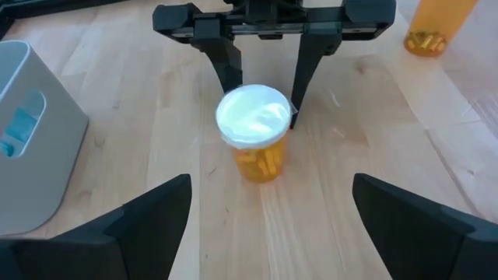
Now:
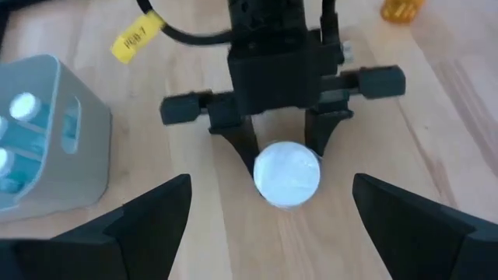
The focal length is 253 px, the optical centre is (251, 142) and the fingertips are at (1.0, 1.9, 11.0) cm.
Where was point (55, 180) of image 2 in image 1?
out of view
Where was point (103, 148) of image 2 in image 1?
[65, 161]
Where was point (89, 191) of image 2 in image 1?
[35, 215]
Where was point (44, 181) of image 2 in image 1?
out of view
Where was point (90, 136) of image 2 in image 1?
[48, 141]
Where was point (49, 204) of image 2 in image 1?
out of view
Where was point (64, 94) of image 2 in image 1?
[25, 85]
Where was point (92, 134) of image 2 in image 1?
[53, 141]
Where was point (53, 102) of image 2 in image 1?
[5, 90]
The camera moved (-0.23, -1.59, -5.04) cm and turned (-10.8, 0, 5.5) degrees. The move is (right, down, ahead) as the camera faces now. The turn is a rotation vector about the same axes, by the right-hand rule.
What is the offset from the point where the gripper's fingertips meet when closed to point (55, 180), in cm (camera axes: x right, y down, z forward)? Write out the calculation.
Same point in image 1: out of view, so can't triangulate
Estimated depth ≈ 20.0 cm
Right of the camera ≈ -15.7 cm
Down from the camera ≈ 3.1 cm
Offset = (right, down, depth) - fingertips = (-15.7, 3.1, 20.0) - (1.0, 1.9, 11.0) = (-16.7, 1.2, 9.0) cm
Between the fingers? no
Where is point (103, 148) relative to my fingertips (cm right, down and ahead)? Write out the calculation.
Same point in image 1: (65, 161)
Lens distortion: small
With the camera's turn undone = (65, 161) rotated by (10.8, 0, -5.5) degrees = (66, 131)
Disparity in x = 66 - 103 = -37 px
Pixels from centre = 66 - 251 = -185 px
Depth = (focal length · move right - pixels from centre · move ahead) / disparity = (253 · (-0.23) - (-185) · (-5.04)) / (-37) = (-58.19 - 932.4) / (-37) = -990.59 / (-37) = 26.8 cm
Right of the camera ≈ -15.9 cm
Down from the camera ≈ 0.7 cm
Offset = (right, down, depth) - fingertips = (-15.9, 0.7, 26.8) - (1.0, 1.9, 11.0) = (-16.9, -1.2, 15.8) cm
Between the fingers? no
